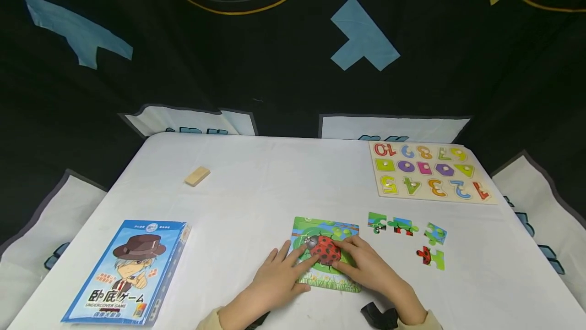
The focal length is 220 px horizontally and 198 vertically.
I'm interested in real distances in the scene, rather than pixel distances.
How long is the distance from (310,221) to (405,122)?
417 millimetres

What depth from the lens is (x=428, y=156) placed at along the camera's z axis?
652 millimetres

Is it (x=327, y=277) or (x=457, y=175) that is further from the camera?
(x=457, y=175)

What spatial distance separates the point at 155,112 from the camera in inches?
25.47

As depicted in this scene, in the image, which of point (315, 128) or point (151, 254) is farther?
point (315, 128)

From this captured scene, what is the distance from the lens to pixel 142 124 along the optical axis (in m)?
0.649

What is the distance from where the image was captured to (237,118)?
2.136ft

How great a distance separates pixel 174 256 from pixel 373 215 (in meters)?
0.428

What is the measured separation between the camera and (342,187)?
57.8 cm

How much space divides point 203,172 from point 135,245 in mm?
225

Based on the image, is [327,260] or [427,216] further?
[427,216]

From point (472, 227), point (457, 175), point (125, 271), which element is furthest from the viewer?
point (457, 175)

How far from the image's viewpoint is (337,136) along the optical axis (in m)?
0.697

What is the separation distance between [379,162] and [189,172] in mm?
519

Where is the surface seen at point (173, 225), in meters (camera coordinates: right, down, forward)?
(-0.259, 0.140, 0.461)

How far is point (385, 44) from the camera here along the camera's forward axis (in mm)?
451

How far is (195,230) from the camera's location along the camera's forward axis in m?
0.485

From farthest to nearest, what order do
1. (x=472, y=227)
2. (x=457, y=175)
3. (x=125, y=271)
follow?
(x=457, y=175)
(x=472, y=227)
(x=125, y=271)

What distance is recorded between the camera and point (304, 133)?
0.687m

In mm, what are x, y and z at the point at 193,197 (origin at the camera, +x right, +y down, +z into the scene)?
(-256, 89, 539)

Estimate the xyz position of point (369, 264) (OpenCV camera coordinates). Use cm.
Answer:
(12.0, 19.2, 38.1)

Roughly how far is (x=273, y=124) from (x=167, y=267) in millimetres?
457

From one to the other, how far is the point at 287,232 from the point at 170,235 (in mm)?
234
